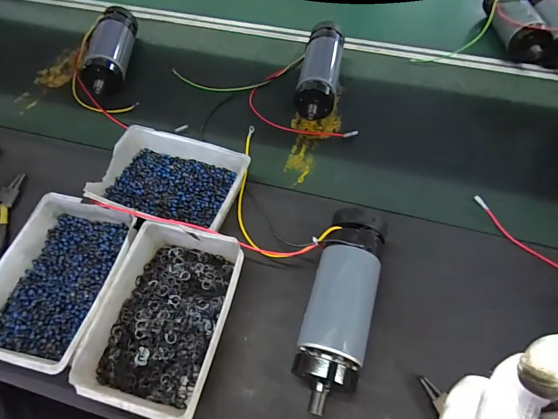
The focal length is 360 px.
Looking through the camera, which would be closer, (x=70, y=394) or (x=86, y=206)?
(x=70, y=394)

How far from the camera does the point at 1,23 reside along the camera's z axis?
0.91 metres

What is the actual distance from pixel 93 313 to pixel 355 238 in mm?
310

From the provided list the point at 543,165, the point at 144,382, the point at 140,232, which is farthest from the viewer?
the point at 543,165

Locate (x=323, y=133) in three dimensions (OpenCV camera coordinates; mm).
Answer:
(79, -136, 642)

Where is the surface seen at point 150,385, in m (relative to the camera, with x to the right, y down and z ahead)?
(-0.143, 0.196, 0.399)

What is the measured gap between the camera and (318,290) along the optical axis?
41.2 cm

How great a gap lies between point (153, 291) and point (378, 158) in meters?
0.42

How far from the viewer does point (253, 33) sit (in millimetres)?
809

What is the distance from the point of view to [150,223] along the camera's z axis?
46.2cm

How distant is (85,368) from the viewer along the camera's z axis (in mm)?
385

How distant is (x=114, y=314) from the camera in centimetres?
42.0

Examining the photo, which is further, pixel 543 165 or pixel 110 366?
pixel 543 165

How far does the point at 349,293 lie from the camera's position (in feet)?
1.32

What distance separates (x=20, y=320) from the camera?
43.0cm

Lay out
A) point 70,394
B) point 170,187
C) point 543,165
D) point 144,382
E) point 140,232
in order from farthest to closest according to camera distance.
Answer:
1. point 543,165
2. point 170,187
3. point 140,232
4. point 144,382
5. point 70,394

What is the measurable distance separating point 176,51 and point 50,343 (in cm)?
64.3

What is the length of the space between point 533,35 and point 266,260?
0.71 meters

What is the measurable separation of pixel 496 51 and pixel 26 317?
98.7 centimetres

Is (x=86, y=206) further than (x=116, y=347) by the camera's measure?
Yes

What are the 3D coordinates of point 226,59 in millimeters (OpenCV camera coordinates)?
(-122, -347, 826)

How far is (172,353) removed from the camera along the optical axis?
0.41m

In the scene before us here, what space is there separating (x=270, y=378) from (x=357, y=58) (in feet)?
2.06
